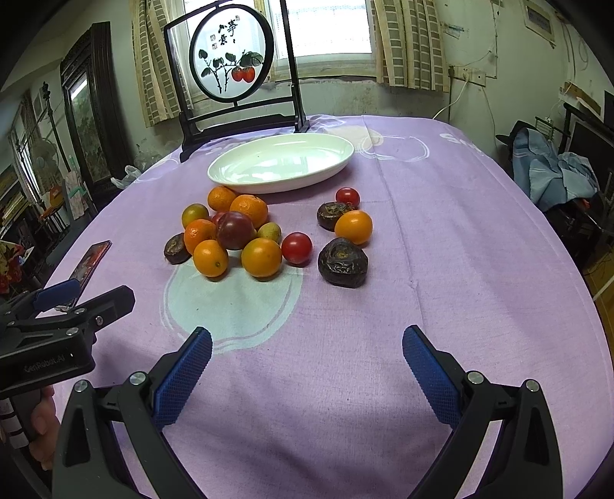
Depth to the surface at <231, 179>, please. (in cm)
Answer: 38.0
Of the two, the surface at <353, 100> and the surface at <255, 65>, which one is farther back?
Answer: surface at <353, 100>
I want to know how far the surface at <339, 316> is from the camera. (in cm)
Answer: 18.5
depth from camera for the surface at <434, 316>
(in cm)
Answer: 17.1
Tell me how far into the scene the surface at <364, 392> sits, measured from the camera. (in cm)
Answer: 14.0
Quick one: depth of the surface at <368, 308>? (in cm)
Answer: 18.7
